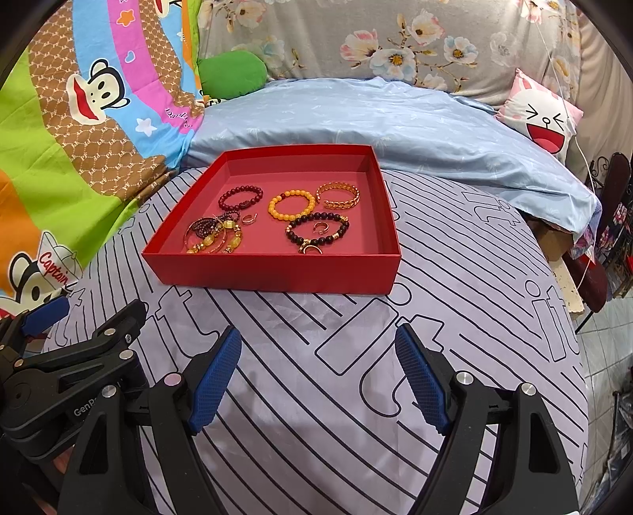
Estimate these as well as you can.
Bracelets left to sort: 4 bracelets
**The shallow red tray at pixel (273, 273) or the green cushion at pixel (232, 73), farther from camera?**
the green cushion

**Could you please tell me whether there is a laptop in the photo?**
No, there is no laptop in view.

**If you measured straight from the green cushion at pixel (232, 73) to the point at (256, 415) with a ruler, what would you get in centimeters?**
118.8 cm

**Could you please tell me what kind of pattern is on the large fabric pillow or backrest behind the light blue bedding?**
It has a floral pattern.

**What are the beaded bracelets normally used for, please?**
Wearing on the wrist as jewellery

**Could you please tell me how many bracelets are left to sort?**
There are 4 bracelets left to sort.

